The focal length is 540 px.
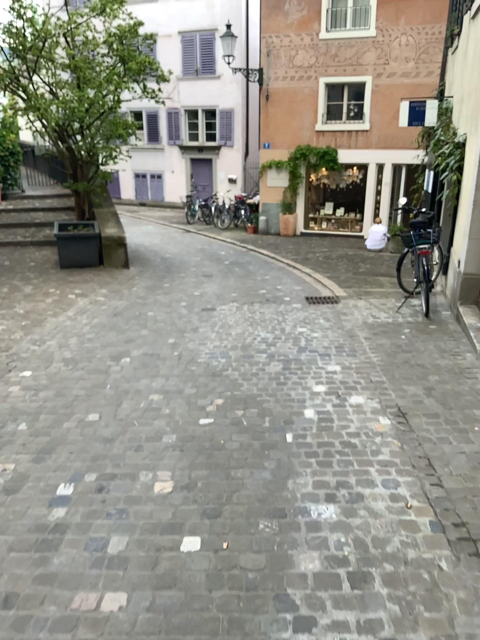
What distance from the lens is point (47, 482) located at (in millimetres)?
2725

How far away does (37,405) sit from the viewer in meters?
3.64

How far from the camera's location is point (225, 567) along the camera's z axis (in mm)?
2102

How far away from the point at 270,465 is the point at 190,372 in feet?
4.86

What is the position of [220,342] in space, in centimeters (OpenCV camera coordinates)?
(-17, 27, 484)

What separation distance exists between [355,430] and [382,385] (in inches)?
30.3

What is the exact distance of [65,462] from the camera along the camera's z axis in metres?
2.92

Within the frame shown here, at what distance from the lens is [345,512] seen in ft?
7.94

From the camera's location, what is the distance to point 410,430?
3182mm

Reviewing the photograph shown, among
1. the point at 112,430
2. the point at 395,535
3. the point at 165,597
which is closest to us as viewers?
the point at 165,597

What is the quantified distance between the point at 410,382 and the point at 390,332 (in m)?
1.17

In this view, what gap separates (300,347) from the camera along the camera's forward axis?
15.4 ft

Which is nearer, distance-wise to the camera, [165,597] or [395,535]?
[165,597]

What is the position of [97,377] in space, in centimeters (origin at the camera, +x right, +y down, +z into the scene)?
(-108, 49, 410)

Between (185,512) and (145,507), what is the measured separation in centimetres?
20

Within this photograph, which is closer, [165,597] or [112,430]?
[165,597]

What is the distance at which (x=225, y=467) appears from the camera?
283 cm

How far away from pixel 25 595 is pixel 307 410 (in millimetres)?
1986

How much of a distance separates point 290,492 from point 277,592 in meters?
0.65

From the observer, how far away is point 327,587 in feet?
6.50

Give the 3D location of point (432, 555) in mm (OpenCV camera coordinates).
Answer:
(774, 968, 2146)

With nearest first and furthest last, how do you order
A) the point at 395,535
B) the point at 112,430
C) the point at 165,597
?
the point at 165,597 < the point at 395,535 < the point at 112,430
